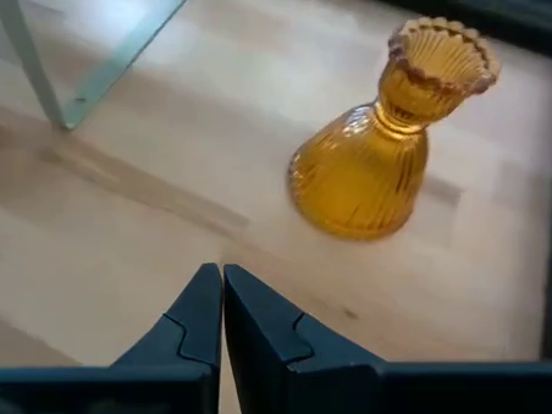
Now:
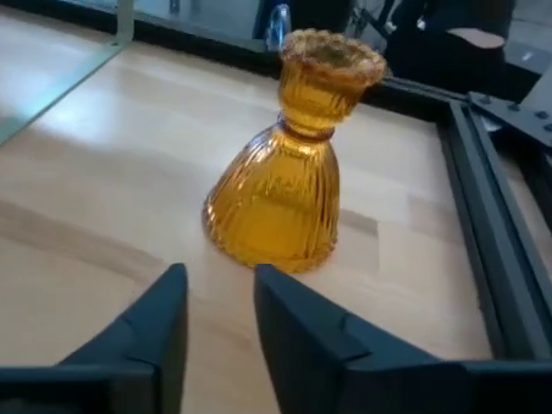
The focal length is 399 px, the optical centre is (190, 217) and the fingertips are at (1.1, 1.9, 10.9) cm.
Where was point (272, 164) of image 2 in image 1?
[364, 138]
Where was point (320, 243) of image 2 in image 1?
[396, 217]
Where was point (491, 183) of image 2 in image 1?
out of view
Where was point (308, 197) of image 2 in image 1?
[392, 174]
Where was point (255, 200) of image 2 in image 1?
[341, 168]
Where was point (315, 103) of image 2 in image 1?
[412, 99]
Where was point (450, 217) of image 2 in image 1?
[543, 188]
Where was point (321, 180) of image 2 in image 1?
[408, 161]
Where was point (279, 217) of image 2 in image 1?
[360, 190]
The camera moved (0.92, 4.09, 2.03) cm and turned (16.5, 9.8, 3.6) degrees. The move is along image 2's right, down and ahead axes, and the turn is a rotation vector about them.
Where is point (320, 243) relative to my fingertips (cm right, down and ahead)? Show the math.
In image 1: (396, 217)
Lens distortion: small
Corrected for the turn = (396, 217) rotated by (-16.5, -9.8, -3.6) degrees = (324, 320)
Shift in y = 320 - 243 = 77 px
Pixels from centre = 320 - 217 = 103 px
Depth = (focal length * move down - pixels from centre * move ahead) / shift = (399 * 4.09 - 103 * 2.03) / 77 = (1631.91 - 209.09) / 77 = 1422.82 / 77 = 18.5 cm
Right of the camera = (x - centre x) * depth / focal length = (320 - 190) * 18.5 / 399 = 6.0 cm
Down from the camera = (y - centre y) * depth / focal length = (243 - 217) * 18.5 / 399 = 1.2 cm
From the fingertips = (right, down, depth) - fingertips = (6.0, 1.2, 18.5) - (1.1, 1.9, 10.9) = (4.9, -0.7, 7.6) cm
Between the fingers? no
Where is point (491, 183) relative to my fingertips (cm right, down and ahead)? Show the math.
In image 1: out of view, so can't triangulate
Depth by eye ~ 24.1 cm
Right of the camera ~ 18.5 cm
Down from the camera ~ -2.1 cm
From the fingertips = (right, down, depth) - fingertips = (18.5, -2.1, 24.1) - (1.1, 1.9, 10.9) = (17.4, -4.0, 13.2) cm
Between the fingers? no
